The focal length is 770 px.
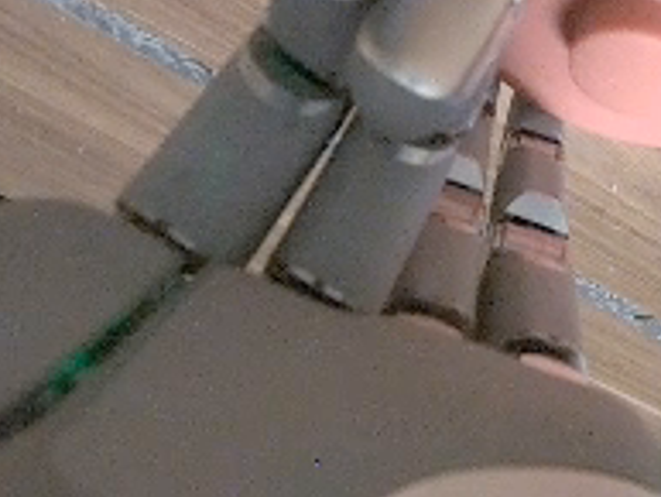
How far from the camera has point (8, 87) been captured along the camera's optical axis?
37.2 centimetres

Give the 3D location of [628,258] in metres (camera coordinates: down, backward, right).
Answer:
(0.005, -0.299, 0.123)

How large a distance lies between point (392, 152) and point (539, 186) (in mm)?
60

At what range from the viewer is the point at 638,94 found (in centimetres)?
13.3

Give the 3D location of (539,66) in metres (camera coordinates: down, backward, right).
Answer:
(-0.034, -0.149, 0.043)

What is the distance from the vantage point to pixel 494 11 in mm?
91

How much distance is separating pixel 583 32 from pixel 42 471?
0.11 meters

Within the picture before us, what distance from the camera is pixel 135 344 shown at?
0.238 ft

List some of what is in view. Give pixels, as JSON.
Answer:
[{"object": "pink ring", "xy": [642, 5]}]

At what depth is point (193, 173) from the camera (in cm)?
9.7

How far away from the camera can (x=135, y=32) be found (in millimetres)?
287

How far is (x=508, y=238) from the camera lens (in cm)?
14.4

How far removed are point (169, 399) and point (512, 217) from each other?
0.10 meters

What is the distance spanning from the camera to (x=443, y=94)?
91 mm
